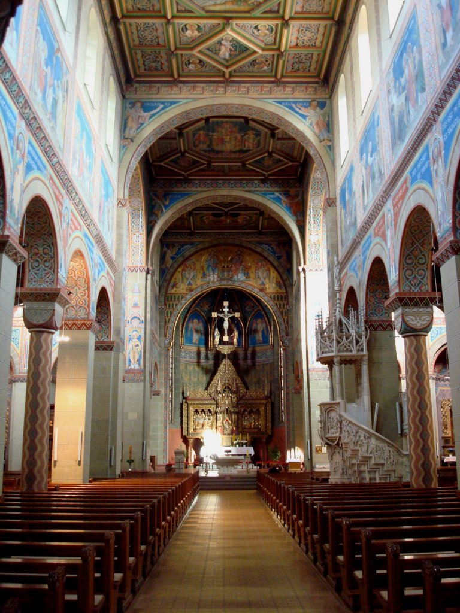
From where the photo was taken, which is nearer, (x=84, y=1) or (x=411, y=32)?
(x=411, y=32)

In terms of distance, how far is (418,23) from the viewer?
11055 mm

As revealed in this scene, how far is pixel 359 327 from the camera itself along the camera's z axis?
15883mm

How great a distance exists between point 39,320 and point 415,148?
8.12m

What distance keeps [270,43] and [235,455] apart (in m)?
18.4

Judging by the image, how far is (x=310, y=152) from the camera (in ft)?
66.7

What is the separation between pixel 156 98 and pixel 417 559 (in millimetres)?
18439

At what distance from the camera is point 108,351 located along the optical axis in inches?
695

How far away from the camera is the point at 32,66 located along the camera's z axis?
10234 millimetres

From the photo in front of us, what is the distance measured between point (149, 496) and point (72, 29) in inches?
399

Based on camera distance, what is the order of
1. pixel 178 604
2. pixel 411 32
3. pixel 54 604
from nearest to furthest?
1. pixel 54 604
2. pixel 178 604
3. pixel 411 32

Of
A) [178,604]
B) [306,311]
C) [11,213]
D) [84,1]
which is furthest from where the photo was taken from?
[306,311]

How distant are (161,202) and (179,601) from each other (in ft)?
72.2

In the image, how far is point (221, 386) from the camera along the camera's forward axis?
36.2m

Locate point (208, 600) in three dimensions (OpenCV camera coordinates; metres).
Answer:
(-0.22, 2.97, 6.02)

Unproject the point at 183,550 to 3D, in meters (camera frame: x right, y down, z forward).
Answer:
(-0.70, 3.70, 9.05)

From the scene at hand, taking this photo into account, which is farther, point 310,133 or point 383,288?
point 310,133

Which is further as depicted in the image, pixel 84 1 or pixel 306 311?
pixel 306 311

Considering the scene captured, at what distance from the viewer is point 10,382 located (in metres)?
23.3

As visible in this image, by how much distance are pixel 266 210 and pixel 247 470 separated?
463 inches

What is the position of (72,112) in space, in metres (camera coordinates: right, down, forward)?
(-3.47, -4.28, 13.14)

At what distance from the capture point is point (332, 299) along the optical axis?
1902 centimetres

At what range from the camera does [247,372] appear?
37438mm
